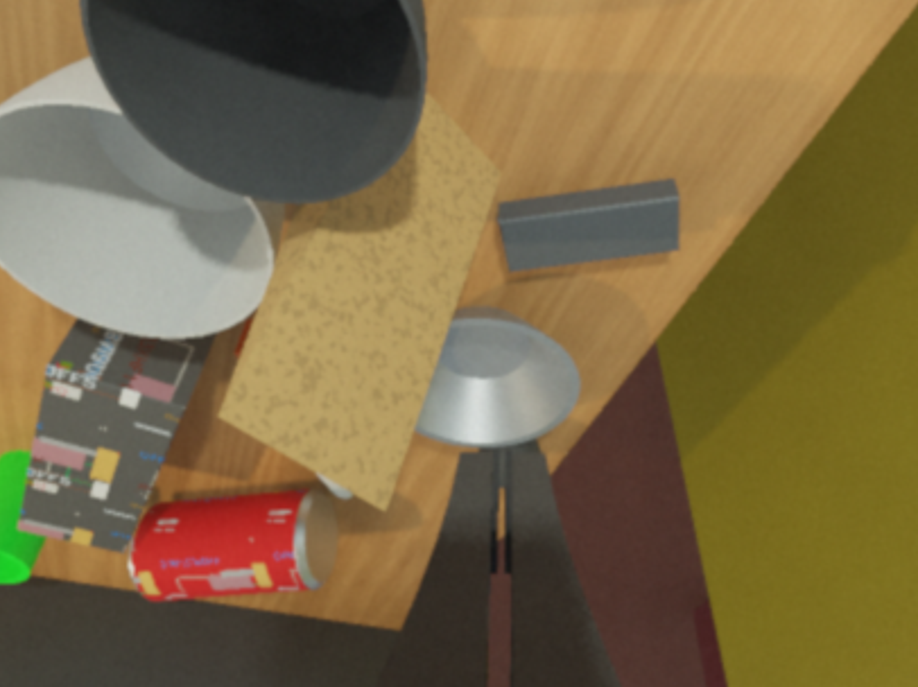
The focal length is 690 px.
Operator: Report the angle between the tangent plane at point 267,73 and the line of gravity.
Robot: 10°
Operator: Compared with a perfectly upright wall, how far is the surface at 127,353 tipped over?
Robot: 0°
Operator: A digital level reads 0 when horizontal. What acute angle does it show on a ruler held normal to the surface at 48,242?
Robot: 7°
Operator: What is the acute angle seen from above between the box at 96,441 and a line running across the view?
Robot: 62°
